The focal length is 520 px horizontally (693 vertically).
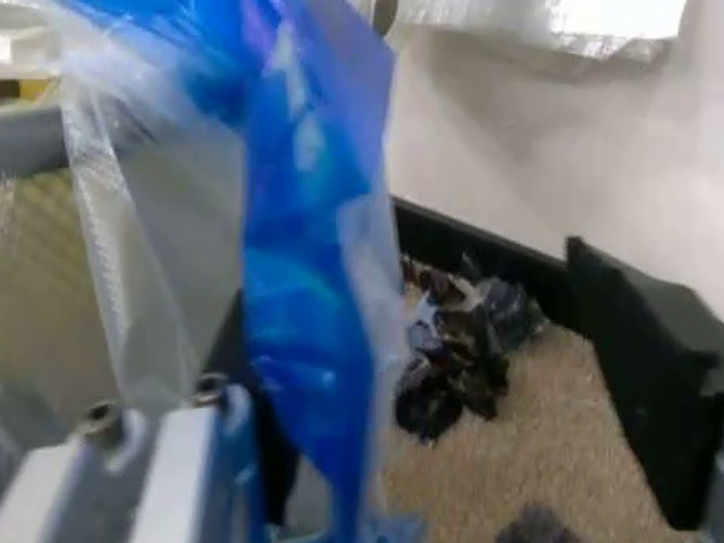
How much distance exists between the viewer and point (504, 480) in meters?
0.37

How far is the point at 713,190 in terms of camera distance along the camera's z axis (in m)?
0.35

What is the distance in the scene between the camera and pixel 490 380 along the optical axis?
0.43 meters

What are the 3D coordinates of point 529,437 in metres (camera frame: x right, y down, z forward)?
(0.131, 0.097, 0.392)

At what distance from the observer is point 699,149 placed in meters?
0.35

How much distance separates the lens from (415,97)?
1.663 ft

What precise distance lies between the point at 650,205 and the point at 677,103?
0.06 metres

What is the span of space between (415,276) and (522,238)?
117 millimetres

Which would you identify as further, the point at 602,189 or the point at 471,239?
the point at 471,239

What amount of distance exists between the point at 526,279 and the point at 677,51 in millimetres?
192

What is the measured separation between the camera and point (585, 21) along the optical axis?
13.19 inches

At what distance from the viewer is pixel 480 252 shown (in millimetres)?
504

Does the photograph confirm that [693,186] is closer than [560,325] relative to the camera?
Yes

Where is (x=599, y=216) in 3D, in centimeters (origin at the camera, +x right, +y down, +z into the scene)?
(20.1, -3.5, 41.9)

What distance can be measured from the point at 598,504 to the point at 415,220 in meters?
0.28

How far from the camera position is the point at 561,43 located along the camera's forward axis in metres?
0.34

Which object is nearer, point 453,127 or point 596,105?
point 596,105

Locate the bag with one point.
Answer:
(309, 285)
